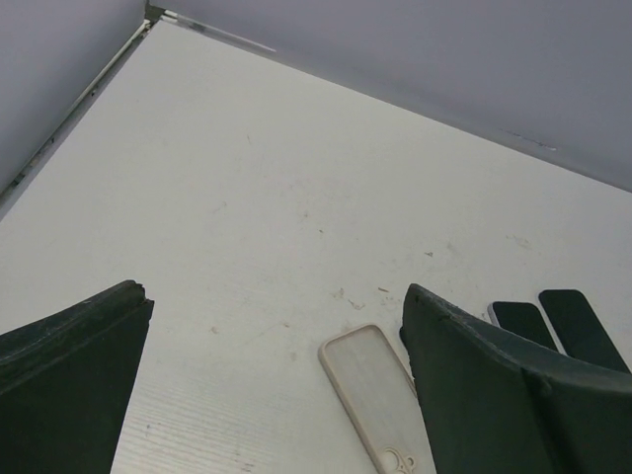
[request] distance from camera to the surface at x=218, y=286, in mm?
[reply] 422 millimeters
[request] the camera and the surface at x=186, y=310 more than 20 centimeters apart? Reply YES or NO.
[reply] YES
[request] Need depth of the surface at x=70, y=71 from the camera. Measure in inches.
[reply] 20.2 inches
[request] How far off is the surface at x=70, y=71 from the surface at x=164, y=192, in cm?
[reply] 21.4 centimeters
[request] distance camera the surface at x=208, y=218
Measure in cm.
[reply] 46.5 centimeters
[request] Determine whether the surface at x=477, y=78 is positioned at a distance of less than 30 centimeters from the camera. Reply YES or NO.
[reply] NO
